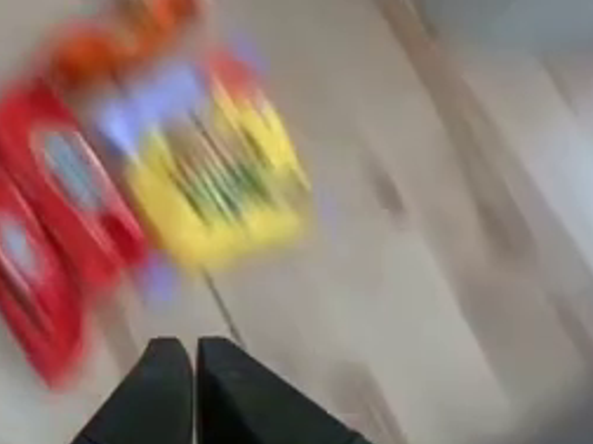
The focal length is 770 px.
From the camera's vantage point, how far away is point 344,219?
31.2cm

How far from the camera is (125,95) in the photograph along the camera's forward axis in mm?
292

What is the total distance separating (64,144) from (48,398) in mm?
93

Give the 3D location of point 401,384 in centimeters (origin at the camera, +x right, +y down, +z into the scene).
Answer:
(3.7, 6.1, 29.9)

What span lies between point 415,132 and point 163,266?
4.75 inches

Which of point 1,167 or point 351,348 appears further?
point 351,348

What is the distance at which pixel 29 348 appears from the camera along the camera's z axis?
255mm

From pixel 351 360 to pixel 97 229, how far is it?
107 mm

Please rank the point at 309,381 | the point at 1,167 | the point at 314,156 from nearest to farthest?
the point at 1,167, the point at 309,381, the point at 314,156

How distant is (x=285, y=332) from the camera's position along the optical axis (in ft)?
0.957

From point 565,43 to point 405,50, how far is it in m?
0.068

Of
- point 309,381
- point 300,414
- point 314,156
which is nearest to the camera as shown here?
point 300,414

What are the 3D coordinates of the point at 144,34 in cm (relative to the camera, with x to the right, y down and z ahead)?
(-5.9, -7.3, 29.4)

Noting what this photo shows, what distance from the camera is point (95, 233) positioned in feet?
0.874

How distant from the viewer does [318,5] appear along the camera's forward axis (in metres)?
0.338

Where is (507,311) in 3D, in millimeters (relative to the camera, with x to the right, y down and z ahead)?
(79, 35, 320)

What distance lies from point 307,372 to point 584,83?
17.9 cm

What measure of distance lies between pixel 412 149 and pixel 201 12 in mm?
103

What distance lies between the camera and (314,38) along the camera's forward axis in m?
0.332

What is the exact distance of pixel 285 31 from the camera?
329mm

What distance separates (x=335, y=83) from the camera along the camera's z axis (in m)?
0.329

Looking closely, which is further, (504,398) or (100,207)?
(504,398)

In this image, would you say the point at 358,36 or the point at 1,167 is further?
the point at 358,36
